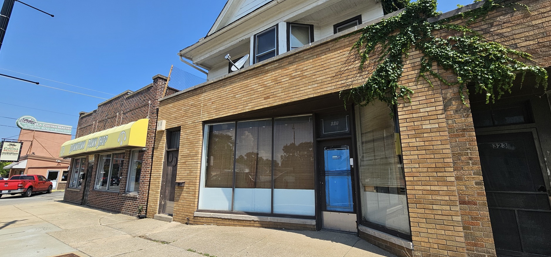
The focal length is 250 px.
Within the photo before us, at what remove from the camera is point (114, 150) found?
1082cm

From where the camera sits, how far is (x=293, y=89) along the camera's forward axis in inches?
229

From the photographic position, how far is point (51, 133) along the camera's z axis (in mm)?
35004

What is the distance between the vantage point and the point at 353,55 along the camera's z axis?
5107 millimetres

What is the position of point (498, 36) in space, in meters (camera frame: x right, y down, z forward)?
(3.60, -1.49, 3.94)

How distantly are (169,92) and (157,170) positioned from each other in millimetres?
3414

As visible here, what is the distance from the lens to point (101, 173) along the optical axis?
39.2 ft

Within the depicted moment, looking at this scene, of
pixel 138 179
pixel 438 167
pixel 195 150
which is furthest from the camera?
pixel 138 179

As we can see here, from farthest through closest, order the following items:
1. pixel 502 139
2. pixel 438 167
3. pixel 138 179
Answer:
pixel 138 179, pixel 502 139, pixel 438 167

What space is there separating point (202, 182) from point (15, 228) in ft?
18.6

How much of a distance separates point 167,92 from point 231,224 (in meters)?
6.40

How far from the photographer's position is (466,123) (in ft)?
12.7

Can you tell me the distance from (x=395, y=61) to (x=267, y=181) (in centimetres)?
418

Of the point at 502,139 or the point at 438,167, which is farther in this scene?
the point at 502,139

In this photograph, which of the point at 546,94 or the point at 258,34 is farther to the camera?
the point at 258,34

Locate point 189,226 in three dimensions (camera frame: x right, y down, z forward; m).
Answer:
(-2.45, 2.80, 7.03)

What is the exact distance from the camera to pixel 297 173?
626 cm

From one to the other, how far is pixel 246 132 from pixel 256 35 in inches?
146

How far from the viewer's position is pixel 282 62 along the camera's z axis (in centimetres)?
621

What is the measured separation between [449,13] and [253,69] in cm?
448

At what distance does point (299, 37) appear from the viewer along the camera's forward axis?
814 cm

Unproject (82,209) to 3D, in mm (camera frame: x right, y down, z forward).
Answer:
(-8780, 3678, 11225)

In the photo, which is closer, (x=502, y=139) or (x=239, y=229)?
(x=502, y=139)
